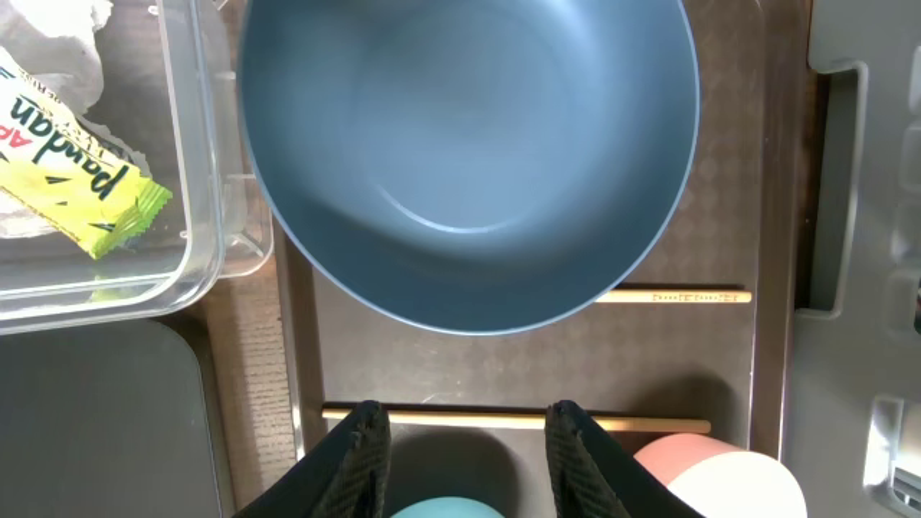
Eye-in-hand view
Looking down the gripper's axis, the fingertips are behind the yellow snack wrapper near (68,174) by 103 mm.
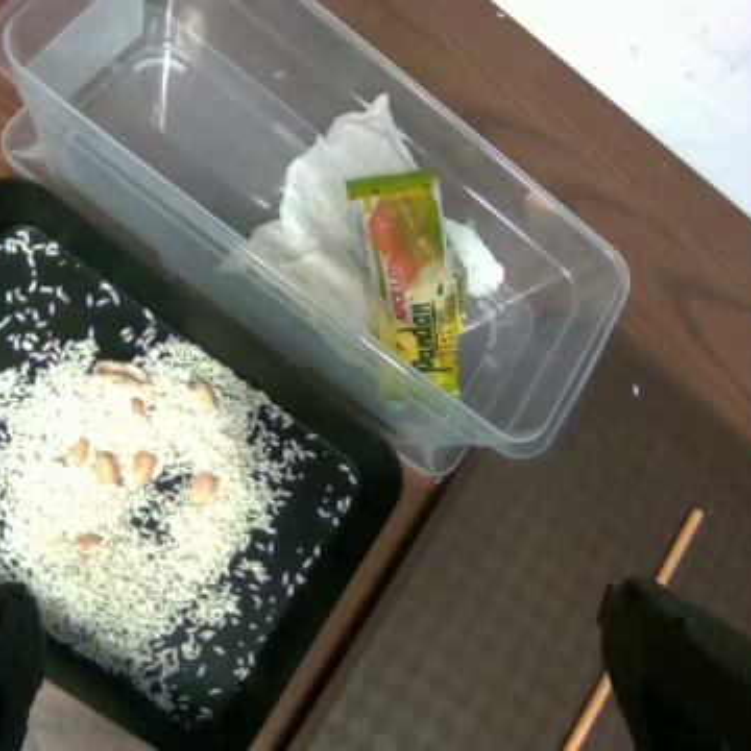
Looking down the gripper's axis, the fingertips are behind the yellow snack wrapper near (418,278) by 310 mm.
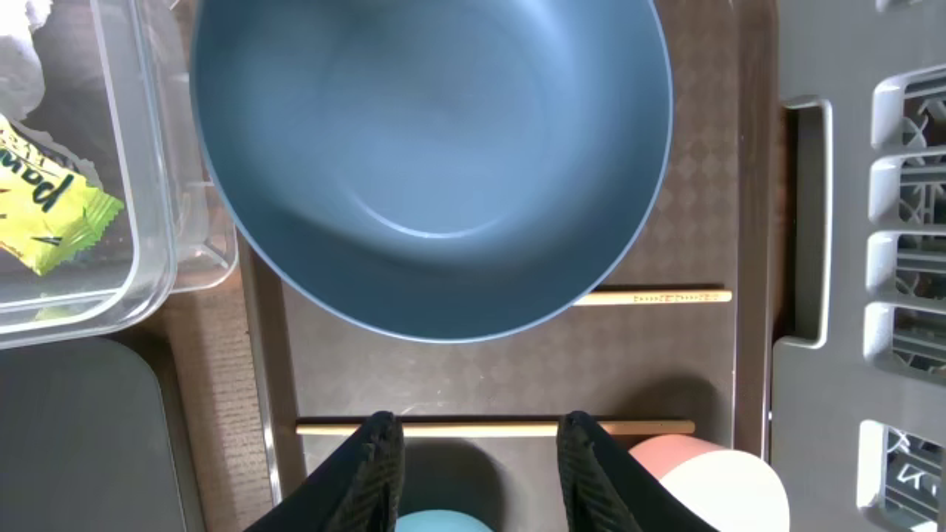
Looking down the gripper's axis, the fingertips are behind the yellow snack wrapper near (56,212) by 93 mm.
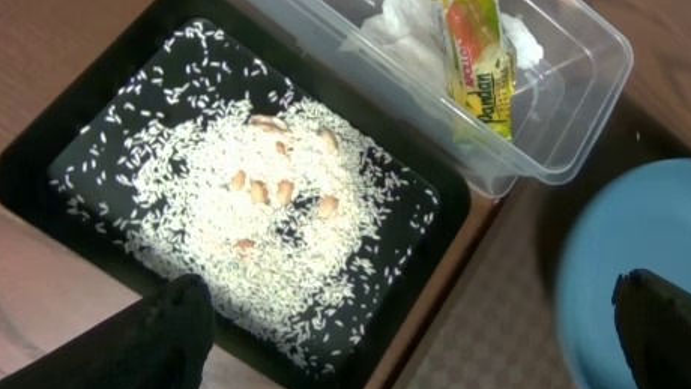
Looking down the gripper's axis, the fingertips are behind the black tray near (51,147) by 218 mm.
